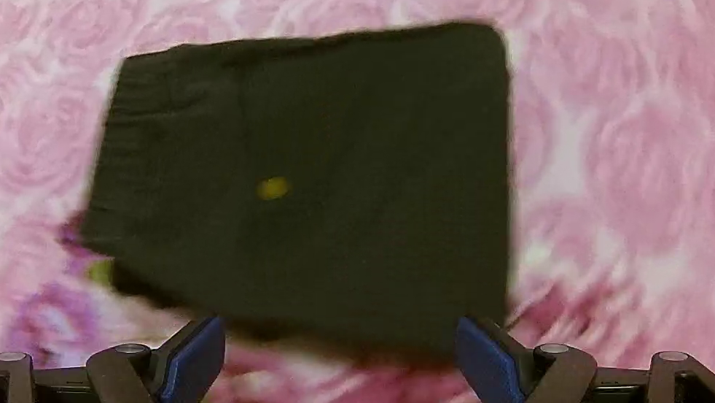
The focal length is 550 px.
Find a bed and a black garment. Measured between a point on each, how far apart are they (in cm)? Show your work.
Bed: at (629, 96), depth: about 43.8 cm
Black garment: at (323, 190), depth: about 34.3 cm
Gap across the image: about 28.4 cm
Depth gap = 43.8 - 34.3 = 9.5 cm
Straight-line distance = sqrt(gap across the image^2 + depth gap^2) = sqrt(28.4^2 + 9.5^2) = 29.9 cm
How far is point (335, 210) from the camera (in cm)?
33.8
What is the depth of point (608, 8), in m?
0.480
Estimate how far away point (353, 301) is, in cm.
32.3
